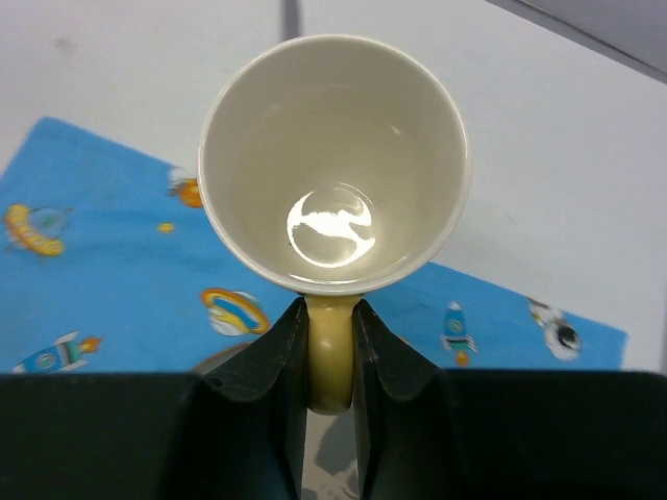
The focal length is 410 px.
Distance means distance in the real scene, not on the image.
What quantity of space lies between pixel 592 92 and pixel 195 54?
0.42 m

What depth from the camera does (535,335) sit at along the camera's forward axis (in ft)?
1.18

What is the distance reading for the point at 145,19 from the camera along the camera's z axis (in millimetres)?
380

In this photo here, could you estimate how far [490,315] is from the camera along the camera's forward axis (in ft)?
1.17

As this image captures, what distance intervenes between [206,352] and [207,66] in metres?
0.26

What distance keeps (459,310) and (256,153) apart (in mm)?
269

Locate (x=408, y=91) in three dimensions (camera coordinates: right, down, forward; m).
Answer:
(0.024, -0.048, 0.126)

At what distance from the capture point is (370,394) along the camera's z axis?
6.3cm

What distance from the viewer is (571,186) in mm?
411

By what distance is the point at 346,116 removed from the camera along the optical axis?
14.1 centimetres

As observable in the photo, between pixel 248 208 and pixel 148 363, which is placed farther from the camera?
pixel 148 363

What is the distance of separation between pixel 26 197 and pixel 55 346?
12.1 centimetres

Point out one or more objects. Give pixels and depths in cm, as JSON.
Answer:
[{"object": "cream cup", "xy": [334, 167], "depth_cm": 16.1}]

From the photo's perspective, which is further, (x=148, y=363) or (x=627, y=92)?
(x=627, y=92)

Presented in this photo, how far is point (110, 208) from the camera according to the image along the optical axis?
32.9 cm

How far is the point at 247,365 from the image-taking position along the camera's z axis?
0.08 metres

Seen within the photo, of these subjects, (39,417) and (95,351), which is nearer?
(39,417)

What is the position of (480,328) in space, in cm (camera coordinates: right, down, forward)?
(13.0, 6.9, 35.2)
